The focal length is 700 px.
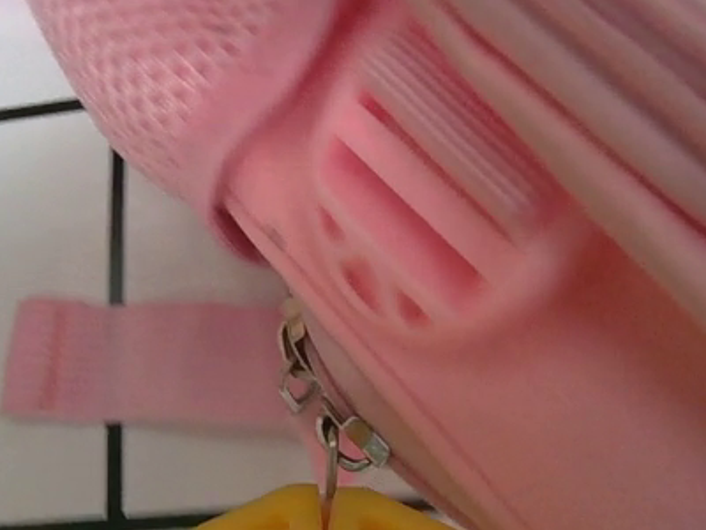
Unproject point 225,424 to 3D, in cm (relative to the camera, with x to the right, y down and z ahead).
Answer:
(-2.7, 3.3, 14.4)

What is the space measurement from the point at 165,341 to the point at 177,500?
33 mm

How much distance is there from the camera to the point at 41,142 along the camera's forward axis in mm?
168

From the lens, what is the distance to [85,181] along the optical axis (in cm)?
16.4

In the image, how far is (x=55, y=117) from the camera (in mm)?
170

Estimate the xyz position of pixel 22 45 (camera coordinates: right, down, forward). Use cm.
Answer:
(-8.7, -5.8, 17.8)

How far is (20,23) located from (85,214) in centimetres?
6.1

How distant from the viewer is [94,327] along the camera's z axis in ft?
0.501

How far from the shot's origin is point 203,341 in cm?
15.0

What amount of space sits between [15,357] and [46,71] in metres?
0.074

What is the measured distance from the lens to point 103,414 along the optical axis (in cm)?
14.7

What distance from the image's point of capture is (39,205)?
163 millimetres

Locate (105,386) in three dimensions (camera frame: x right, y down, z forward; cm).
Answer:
(-5.4, 2.6, 14.9)

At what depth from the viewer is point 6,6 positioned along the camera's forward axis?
0.182 metres

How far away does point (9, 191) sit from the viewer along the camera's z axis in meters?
0.165
